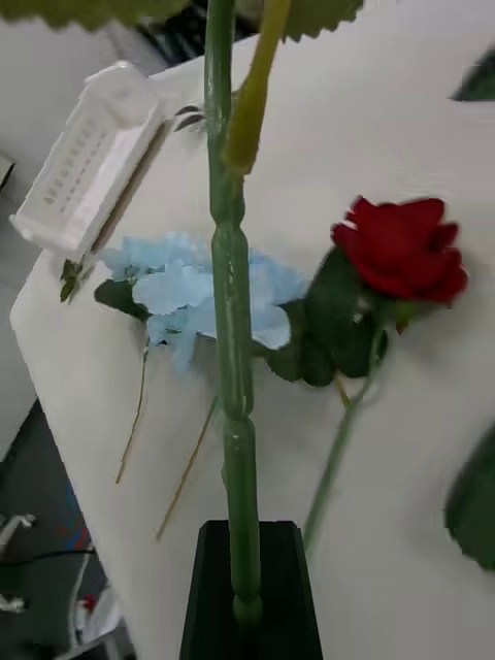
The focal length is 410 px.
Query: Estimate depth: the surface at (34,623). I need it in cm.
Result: 181.2 cm
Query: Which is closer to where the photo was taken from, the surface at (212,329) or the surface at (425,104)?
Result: The surface at (212,329)
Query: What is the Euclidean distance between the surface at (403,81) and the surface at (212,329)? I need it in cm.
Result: 31.5 cm
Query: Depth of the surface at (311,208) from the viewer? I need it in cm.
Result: 40.9 cm
